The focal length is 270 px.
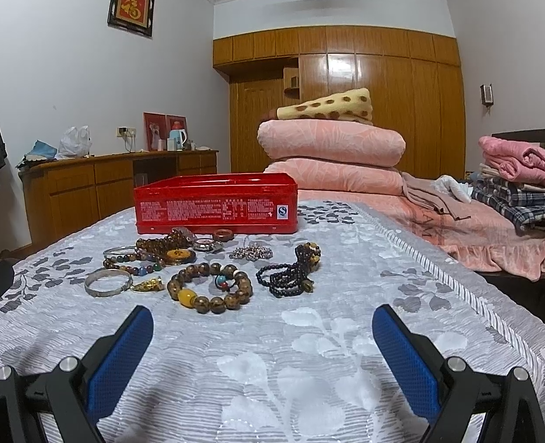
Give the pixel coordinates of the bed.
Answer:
(350, 363)

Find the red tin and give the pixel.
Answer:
[216,204]

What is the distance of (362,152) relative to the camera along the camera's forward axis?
3.418 ft

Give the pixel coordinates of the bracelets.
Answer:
(210,289)

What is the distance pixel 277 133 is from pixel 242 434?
1146mm

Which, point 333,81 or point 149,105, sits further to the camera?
point 333,81

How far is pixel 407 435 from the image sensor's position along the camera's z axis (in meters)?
0.077

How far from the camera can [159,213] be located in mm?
364

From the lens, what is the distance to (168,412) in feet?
0.300

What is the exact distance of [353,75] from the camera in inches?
119.97

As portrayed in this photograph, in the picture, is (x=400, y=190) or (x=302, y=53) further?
(x=302, y=53)

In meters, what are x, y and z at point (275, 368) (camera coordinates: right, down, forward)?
(0.002, 0.076, 0.125)

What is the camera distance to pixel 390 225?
1.347ft

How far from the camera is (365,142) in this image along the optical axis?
102.6 centimetres

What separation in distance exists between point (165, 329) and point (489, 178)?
1364mm

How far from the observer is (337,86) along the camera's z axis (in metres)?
3.147

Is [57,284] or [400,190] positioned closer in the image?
[57,284]

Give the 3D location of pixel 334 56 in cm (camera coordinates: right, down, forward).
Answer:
(84.8, -221.0, 304.1)

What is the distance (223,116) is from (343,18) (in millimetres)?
2417

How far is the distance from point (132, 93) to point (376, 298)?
2.838m
